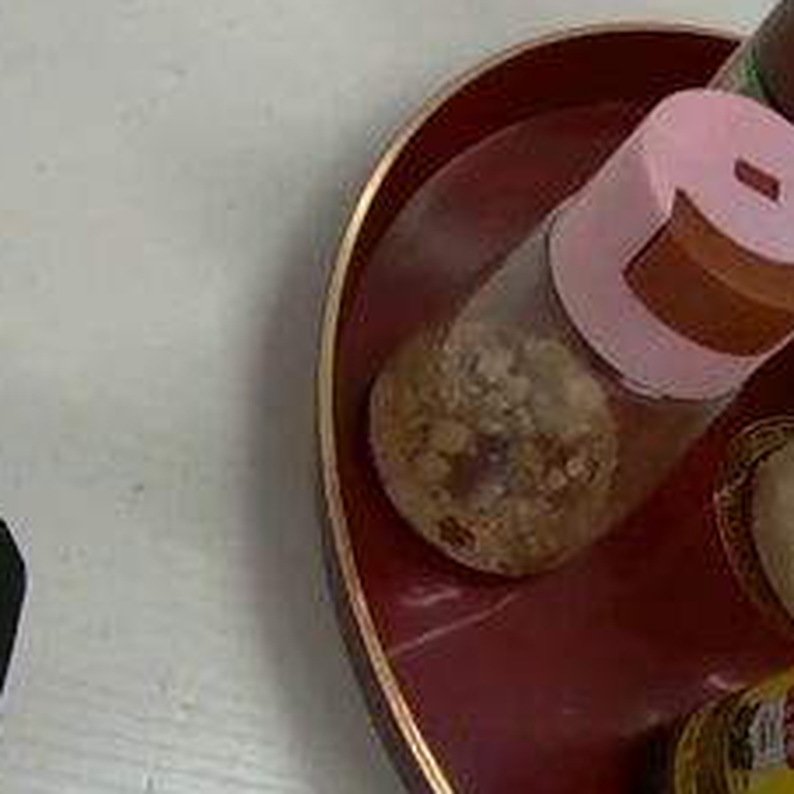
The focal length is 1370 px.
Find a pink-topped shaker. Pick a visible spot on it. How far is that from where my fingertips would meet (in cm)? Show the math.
Where the fingertips would meet: pixel (409, 549), depth ~ 14.9 cm
Pink-topped shaker: pixel (529, 414), depth ~ 26.6 cm
Ahead = object depth - fingertip depth = 26.6 - 14.9 = 11.7 cm
Right of the fingertips ~ 2.0 cm
Down from the fingertips ~ -1.3 cm
Straight-line distance = sqrt(ahead**2 + right**2 + down**2) = sqrt(11.7**2 + 2.0**2 + (-1.3)**2) = 11.9 cm
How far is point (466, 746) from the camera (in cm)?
28.3
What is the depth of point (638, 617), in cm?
31.9
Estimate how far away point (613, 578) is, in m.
0.321
